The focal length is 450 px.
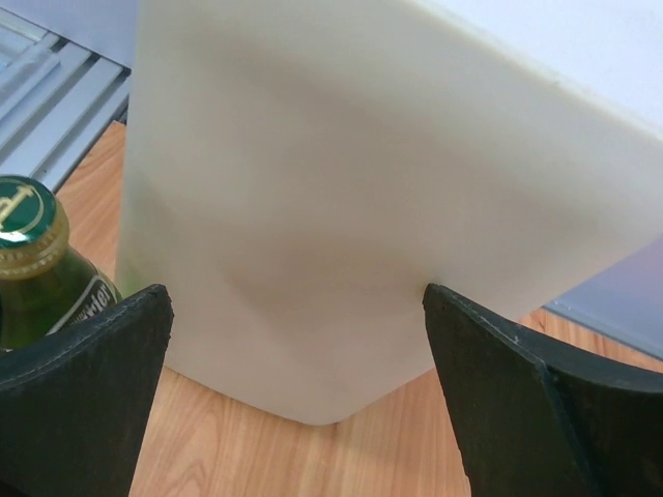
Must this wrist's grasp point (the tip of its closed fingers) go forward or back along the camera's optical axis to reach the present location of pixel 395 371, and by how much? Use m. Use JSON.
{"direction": "forward", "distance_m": 0.067}

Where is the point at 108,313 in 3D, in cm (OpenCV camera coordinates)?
(-5.9, 1.7, 11.3)

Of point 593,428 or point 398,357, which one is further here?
point 398,357

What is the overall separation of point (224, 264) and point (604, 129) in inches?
4.84

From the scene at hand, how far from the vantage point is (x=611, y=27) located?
12.4cm

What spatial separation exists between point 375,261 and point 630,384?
0.082 metres

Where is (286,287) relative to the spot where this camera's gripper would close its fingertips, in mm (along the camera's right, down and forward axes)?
(-2, -2, 19)

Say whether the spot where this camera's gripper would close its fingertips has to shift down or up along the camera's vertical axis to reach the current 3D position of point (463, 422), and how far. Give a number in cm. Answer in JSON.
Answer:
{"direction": "down", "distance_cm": 3.1}

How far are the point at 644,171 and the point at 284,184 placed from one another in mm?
87

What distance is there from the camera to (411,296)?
0.512ft

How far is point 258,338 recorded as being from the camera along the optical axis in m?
0.208

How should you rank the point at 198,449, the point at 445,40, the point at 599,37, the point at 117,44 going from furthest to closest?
the point at 117,44 → the point at 198,449 → the point at 599,37 → the point at 445,40

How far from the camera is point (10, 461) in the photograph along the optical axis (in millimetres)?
66

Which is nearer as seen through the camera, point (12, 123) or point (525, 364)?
point (525, 364)

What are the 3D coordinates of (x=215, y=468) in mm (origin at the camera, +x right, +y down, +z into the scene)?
(-72, 137, 271)

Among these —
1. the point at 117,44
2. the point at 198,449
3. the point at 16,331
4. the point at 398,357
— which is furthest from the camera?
the point at 117,44

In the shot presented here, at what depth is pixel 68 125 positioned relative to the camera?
0.339m

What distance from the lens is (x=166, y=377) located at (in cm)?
28.5

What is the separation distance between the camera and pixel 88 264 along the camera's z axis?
16.9 centimetres

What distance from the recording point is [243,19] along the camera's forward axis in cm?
9.6

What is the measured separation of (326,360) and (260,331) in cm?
3.6

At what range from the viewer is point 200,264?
0.554 feet

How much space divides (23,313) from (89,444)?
7.2 centimetres

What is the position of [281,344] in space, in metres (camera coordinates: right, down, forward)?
(-0.024, 0.045, 0.209)

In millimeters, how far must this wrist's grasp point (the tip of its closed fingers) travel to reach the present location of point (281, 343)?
65

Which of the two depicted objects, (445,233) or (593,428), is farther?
(445,233)

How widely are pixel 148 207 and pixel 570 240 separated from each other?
0.133 m
